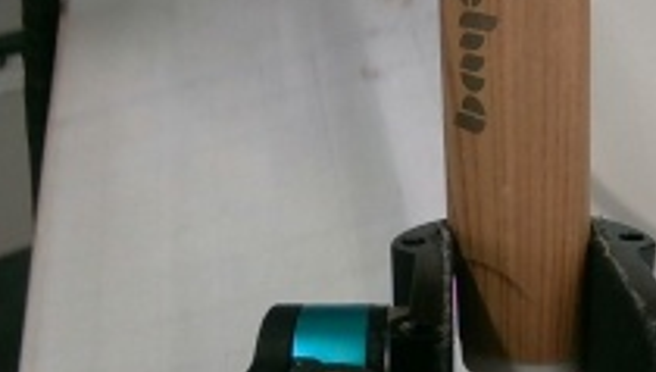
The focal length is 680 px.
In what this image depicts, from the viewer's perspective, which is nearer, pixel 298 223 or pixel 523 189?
pixel 523 189

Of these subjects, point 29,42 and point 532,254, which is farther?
point 29,42

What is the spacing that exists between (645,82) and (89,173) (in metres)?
0.229

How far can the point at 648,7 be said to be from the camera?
0.271m

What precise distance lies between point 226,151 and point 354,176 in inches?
2.32

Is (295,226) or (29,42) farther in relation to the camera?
(29,42)

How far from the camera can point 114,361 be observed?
0.800 ft

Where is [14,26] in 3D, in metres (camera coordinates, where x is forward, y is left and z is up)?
(1.711, 0.692, 0.352)

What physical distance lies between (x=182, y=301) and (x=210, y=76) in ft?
0.389

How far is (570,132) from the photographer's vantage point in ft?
0.263

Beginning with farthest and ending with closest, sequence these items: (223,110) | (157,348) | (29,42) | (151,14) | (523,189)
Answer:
(29,42)
(151,14)
(223,110)
(157,348)
(523,189)

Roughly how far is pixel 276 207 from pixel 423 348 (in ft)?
0.653

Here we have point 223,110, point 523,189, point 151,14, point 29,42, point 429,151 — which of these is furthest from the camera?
point 29,42

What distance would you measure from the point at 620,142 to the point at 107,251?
196mm

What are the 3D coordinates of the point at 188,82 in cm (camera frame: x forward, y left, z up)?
(32.9, 6.1, 4.6)

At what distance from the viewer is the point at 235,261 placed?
0.842ft

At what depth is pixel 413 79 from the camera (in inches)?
11.52

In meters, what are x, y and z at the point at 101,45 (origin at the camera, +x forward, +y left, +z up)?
(0.365, 0.108, 0.068)

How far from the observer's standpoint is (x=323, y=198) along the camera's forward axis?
0.264 m

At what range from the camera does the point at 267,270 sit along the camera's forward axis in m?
0.250

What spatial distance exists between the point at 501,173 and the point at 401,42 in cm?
23.9

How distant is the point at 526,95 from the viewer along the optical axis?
7.8 cm

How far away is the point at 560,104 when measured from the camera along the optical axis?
0.259 ft
